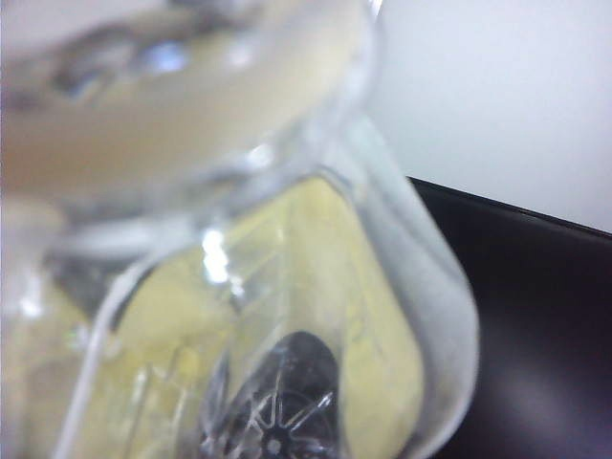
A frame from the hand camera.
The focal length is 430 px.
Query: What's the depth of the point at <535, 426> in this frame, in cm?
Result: It's roughly 21.5 cm from the lens.
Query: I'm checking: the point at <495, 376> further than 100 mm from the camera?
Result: Yes.
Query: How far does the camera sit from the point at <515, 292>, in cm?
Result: Approximately 21.8 cm.
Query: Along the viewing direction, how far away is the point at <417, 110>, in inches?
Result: 12.8 in from the camera.
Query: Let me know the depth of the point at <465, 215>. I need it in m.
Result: Somewhere near 0.226 m.
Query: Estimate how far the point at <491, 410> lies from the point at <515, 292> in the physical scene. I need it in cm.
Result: Around 6.1 cm, point to point.
